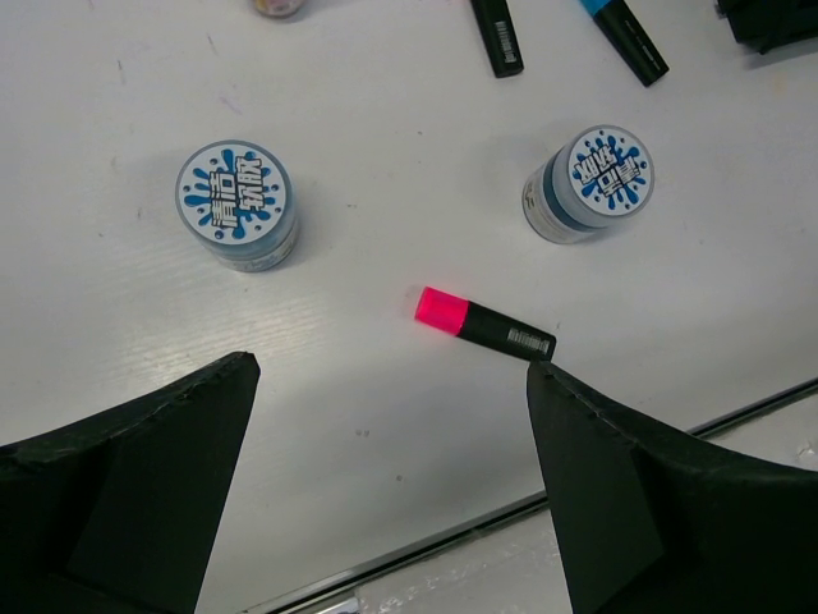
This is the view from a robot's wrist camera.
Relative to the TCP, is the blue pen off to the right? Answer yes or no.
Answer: yes
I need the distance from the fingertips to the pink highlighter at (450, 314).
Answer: The gap is 0.202 m.
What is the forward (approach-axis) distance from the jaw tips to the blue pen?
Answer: The blue pen is 0.342 m ahead.
